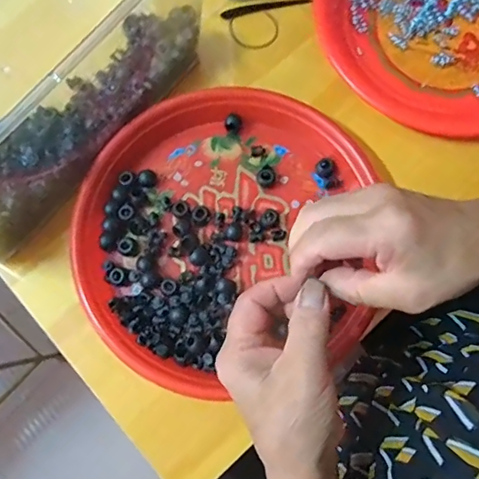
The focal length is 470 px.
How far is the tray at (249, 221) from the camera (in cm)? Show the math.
Endpoints: (296, 100), (116, 356)
Physical span ≈ 24.7 cm
Span in pixels = √((296 - 116)² + (356 - 100)²) = 313 px
Distance = focal length × physical span / span in pixels = 470 × 24.7 / 313 = 37.1 cm
